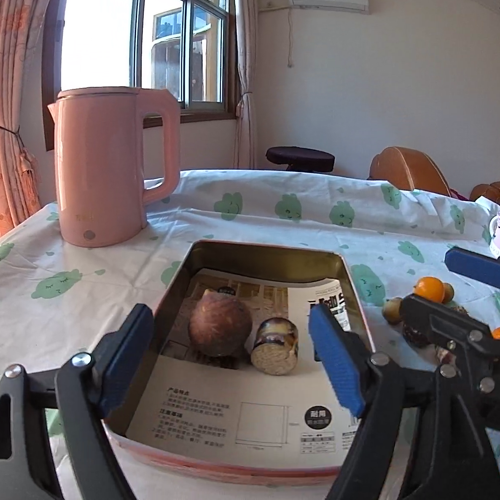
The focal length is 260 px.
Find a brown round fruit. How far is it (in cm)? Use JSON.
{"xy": [219, 325], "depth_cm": 16.1}
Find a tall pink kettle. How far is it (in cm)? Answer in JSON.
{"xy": [102, 196], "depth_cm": 30.6}
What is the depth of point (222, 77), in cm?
195.9
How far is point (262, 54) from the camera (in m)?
2.07
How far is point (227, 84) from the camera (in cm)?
201.5
